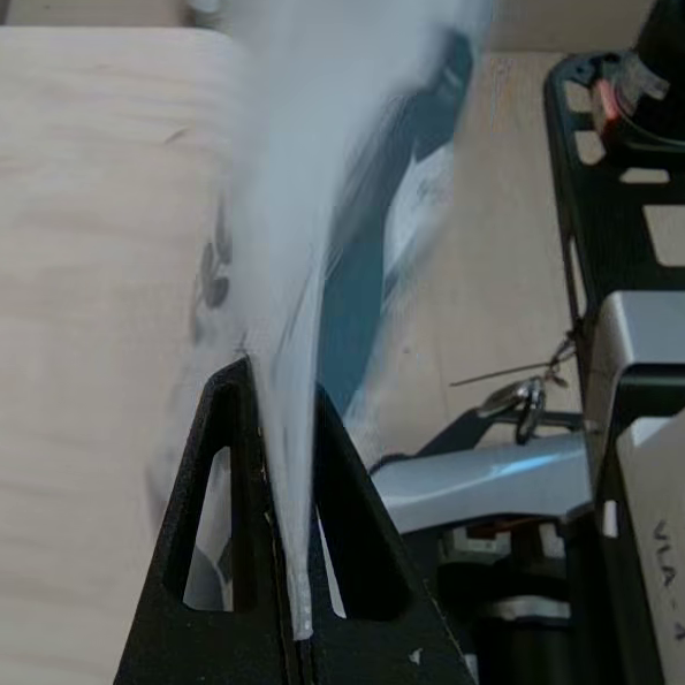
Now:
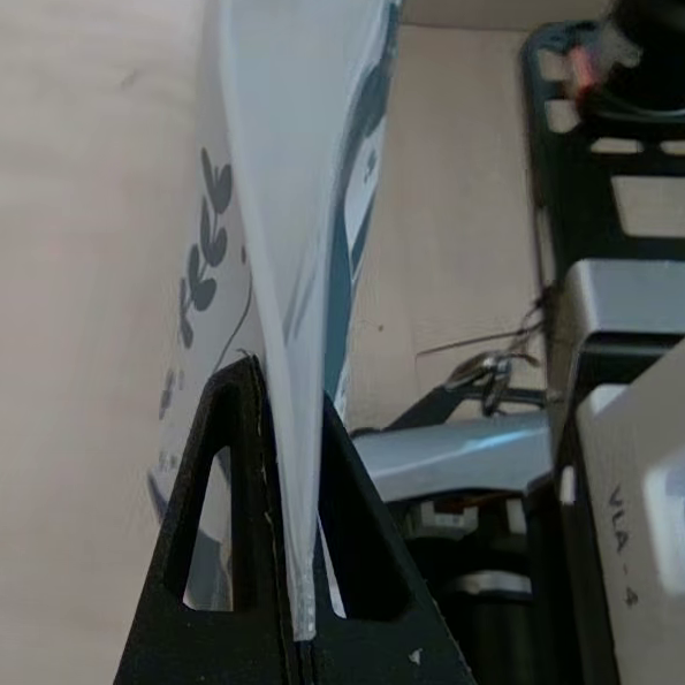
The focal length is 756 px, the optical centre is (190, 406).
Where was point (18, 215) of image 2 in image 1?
[72, 276]
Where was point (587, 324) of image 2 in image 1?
[623, 356]
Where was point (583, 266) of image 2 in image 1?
[616, 298]
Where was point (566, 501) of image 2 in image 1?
[609, 534]
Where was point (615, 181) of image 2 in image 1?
[646, 210]
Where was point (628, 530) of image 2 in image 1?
[674, 564]
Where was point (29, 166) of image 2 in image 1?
[80, 226]
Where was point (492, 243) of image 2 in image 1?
[514, 263]
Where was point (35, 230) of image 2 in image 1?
[88, 290]
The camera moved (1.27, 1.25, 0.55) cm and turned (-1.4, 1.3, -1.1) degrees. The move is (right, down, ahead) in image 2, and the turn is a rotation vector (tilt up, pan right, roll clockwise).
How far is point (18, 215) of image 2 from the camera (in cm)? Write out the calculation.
Match in image 1: (72, 276)
Lens distortion: small
Corrected for the turn = (72, 276) rotated by (1.4, -1.3, 1.1) degrees = (57, 254)
Shift in x = 57 − 18 = 39 px
Pixels from centre = 57 − 190 = -133 px
Depth = (focal length × move right − pixels from centre × move ahead) / shift = (756 × 1.27 − (-133) × 0.55) / 39 = (960.12 − (-73.15)) / 39 = 1033.27 / 39 = 26.5 cm
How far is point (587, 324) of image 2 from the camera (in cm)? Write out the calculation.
Match in image 1: (623, 356)
Lens distortion: small
Corrected for the turn = (623, 356) rotated by (1.4, -1.3, 1.1) degrees = (602, 346)
Shift in y = 346 − 324 = 22 px
Pixels from centre = 346 − 406 = -60 px
Depth = (focal length × move down − pixels from centre × move ahead) / shift = (756 × 1.25 − (-60) × 0.55) / 22 = (945 − (-33)) / 22 = 978 / 22 = 44.5 cm
